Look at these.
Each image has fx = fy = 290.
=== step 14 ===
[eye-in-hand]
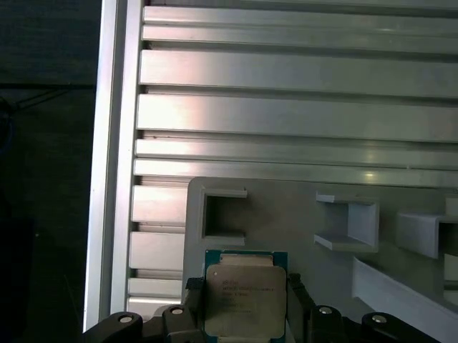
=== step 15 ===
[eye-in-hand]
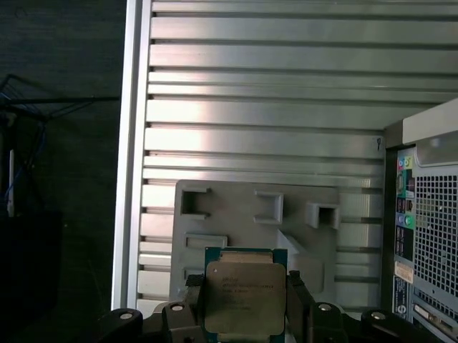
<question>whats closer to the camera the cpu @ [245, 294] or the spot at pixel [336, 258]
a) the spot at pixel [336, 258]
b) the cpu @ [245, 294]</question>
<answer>b)</answer>
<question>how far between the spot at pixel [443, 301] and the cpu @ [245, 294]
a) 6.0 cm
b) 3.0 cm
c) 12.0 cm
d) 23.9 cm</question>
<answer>d)</answer>
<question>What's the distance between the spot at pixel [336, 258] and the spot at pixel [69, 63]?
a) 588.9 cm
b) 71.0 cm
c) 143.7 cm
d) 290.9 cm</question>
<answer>c)</answer>
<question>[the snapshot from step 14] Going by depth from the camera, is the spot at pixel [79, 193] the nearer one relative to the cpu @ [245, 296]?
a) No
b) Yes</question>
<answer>a)</answer>
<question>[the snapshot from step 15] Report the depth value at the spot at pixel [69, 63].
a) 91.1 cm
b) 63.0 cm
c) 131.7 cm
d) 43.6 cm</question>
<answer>c)</answer>
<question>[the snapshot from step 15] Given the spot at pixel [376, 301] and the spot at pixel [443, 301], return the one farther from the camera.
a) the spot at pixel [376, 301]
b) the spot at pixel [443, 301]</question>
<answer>a)</answer>
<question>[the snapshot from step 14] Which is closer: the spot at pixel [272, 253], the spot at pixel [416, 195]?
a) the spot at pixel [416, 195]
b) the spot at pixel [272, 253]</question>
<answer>b)</answer>
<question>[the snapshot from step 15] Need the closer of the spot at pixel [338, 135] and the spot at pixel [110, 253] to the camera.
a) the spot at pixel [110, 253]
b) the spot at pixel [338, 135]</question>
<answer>b)</answer>
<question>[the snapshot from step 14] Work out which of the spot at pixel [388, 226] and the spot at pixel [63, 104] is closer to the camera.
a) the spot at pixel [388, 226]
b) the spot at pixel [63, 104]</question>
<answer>a)</answer>
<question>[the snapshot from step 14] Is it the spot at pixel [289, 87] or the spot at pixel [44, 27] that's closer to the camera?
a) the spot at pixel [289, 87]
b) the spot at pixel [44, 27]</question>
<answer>a)</answer>
